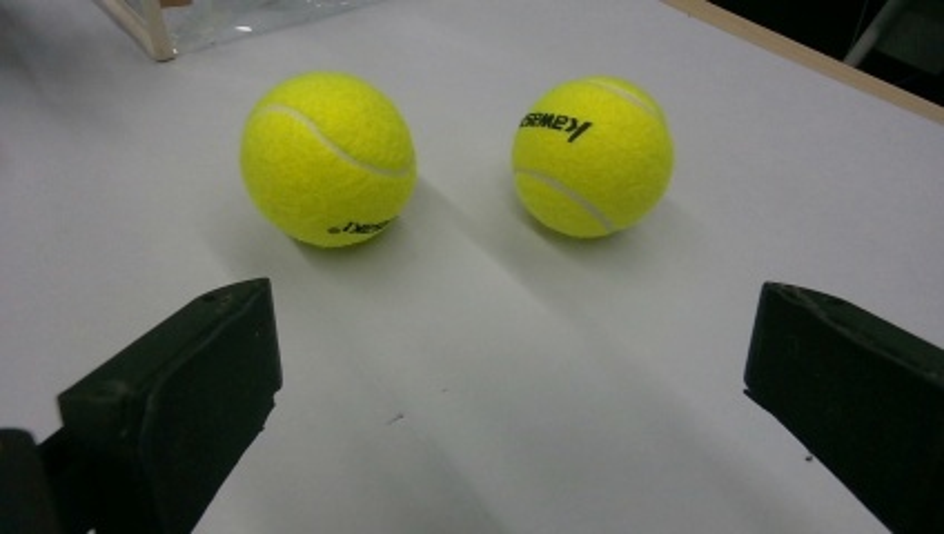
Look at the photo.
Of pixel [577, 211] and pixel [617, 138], pixel [577, 211] is lower.
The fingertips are 71 millimeters off the tabletop.
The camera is 162 millimeters above the tabletop.
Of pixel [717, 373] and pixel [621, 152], pixel [717, 373] is lower.
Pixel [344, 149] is 55 millimeters above the tabletop.
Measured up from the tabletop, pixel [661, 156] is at 51 millimeters.
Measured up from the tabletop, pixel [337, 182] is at 47 millimeters.
